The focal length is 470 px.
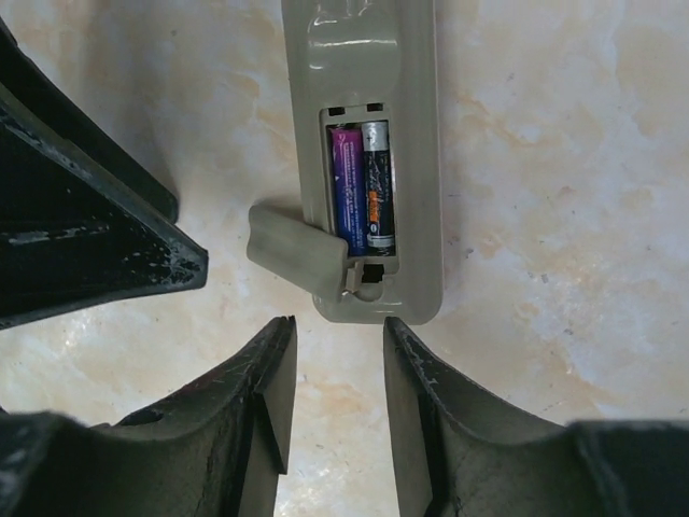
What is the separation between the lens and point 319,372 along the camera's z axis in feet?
0.674

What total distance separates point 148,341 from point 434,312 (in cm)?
14.6

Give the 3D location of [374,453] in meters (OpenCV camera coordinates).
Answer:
(0.013, 0.088, 0.208)

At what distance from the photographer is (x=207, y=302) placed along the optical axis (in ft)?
0.699

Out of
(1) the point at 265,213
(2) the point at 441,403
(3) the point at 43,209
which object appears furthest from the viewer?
(1) the point at 265,213

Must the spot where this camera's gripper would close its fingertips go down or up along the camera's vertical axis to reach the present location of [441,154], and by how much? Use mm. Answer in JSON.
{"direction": "up", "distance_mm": 59}

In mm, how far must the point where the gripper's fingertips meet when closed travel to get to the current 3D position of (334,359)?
57

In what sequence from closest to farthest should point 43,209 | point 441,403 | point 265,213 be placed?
point 441,403
point 43,209
point 265,213

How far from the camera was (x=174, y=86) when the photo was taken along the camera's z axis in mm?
190

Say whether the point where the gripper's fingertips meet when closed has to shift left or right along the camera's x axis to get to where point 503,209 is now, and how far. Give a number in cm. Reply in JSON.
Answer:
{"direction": "right", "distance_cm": 5.9}

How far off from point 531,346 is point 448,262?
45 mm

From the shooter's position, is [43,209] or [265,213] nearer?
[43,209]

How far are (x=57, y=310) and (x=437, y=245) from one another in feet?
0.392

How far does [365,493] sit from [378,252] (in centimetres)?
12.4

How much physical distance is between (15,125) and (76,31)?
116 mm

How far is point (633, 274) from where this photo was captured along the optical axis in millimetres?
158

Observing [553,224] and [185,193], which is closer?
[553,224]

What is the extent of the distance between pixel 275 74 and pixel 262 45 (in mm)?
11

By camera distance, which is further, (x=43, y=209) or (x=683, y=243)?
(x=683, y=243)

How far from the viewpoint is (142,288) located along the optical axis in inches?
5.75

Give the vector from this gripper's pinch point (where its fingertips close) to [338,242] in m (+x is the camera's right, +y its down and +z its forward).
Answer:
(0.000, -0.027, 0.010)

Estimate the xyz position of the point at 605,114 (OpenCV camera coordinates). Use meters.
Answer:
(0.084, -0.046, 0.148)

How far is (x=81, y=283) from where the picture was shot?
13.6 cm

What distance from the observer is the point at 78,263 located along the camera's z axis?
132 millimetres

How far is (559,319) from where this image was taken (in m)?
0.169

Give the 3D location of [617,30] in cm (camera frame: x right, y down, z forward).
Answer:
(8.4, -7.0, 14.1)

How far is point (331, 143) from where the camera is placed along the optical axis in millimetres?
157
